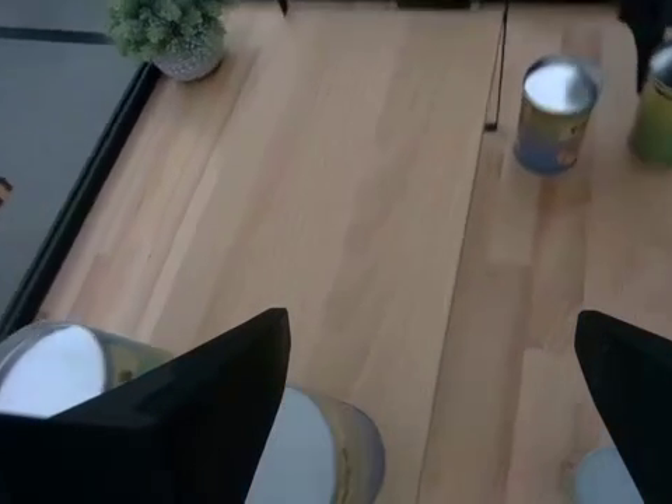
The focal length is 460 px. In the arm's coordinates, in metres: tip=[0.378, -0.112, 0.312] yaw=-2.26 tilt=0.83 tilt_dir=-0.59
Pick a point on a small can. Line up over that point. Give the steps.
Small can: pixel (560, 84)
Going straight down, the gripper lands at: (456, 445)
Gap right in the image: about 0.111 m
Gap up in the image: about 0.287 m
Image right, in the arm's axes = (cos(yaw), sin(yaw)) = (cos(-2.26), sin(-2.26)) = (-0.636, -0.772)
Image up, in the arm's axes = (-sin(yaw), cos(yaw)) = (0.772, -0.636)
Move = gap right * image right + gap up * image up = 0.111 * (-0.636, -0.772) + 0.287 * (0.772, -0.636) = (0.151, -0.268) m
Target = tip + move = (0.378, -0.112) + (0.151, -0.268) = (0.529, -0.380) m
Length of the move = sqrt(0.151^2 + (-0.268)^2) = 0.308 m
Already lined up (within 0.02 m)? 0.308 >= 0.02, so no
